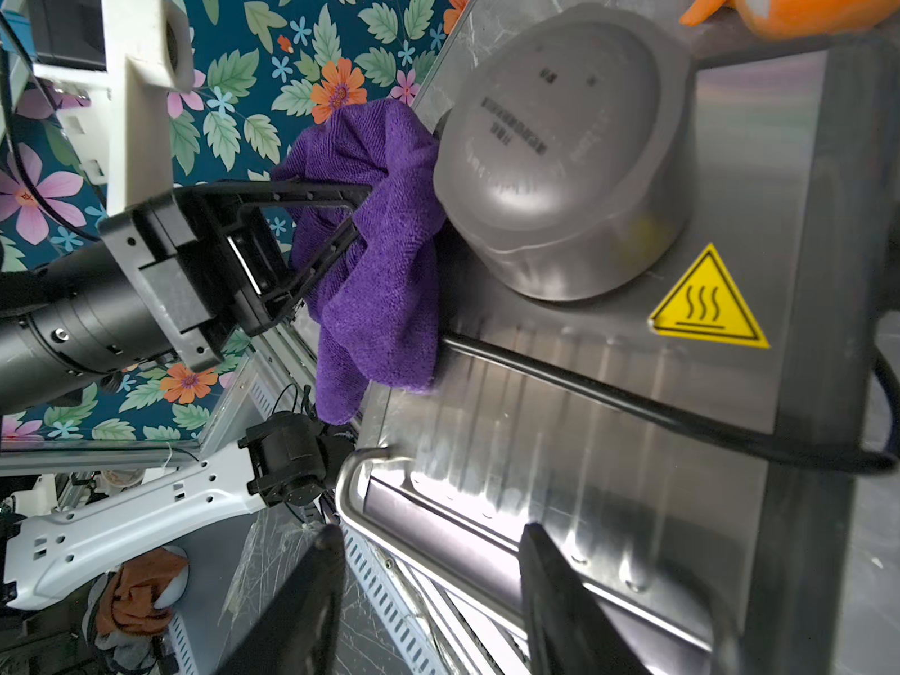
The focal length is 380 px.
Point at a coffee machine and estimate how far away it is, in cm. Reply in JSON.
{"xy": [593, 455], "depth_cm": 12.5}
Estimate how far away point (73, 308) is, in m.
0.163
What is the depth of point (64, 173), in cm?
43.2
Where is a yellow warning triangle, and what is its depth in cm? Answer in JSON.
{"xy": [707, 304], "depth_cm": 11.7}
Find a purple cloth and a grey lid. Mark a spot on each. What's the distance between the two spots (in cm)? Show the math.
Purple cloth: at (383, 304), depth ≈ 14.8 cm
Grey lid: at (558, 152), depth ≈ 9.7 cm
Difference in the image plane ≈ 5.9 cm
Depth difference = 14.8 - 9.7 = 5.1 cm
Total distance = sqrt(difference in the image plane^2 + depth difference^2) = sqrt(5.9^2 + 5.1^2) = 7.8 cm
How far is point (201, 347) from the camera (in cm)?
16.0
